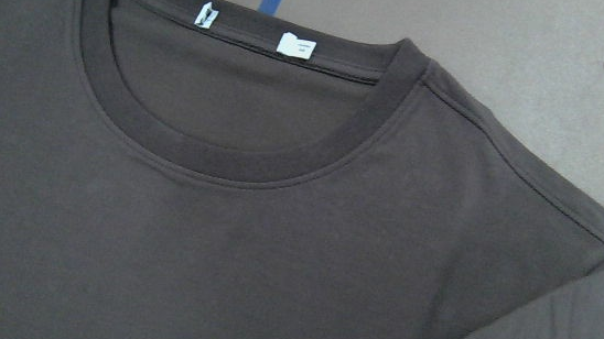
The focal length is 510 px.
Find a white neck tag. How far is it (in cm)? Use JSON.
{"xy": [292, 46], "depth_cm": 28.2}
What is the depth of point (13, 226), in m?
0.260
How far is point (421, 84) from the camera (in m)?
0.275
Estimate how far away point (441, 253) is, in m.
0.251
